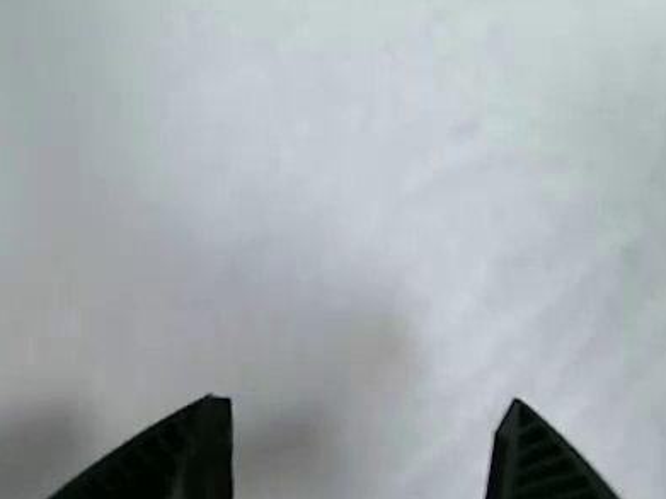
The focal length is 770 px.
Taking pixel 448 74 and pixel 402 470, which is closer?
pixel 402 470

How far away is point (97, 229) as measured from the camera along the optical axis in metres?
0.157

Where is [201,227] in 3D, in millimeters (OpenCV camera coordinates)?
(-27, -5, 159)

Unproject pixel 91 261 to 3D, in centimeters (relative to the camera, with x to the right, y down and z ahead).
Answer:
(-4.9, 0.2, 15.4)

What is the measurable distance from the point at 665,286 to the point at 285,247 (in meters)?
0.079

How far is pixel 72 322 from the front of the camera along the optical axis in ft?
0.492

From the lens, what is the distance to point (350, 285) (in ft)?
0.520

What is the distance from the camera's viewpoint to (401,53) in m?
0.178

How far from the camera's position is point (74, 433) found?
14.3 centimetres

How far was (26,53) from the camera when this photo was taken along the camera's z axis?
0.168m

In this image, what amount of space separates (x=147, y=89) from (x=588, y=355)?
10.8 centimetres

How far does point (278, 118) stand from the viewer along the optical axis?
16.9 cm

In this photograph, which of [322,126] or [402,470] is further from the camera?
[322,126]

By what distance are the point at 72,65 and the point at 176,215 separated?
42mm

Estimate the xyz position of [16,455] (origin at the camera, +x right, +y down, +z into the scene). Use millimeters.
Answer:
(-60, 39, 140)

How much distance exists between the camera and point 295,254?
0.523ft

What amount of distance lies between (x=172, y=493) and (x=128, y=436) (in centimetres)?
4.4

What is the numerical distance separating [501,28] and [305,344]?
8.6 cm

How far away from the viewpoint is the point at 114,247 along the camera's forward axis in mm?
156

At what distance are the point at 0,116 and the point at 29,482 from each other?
78mm
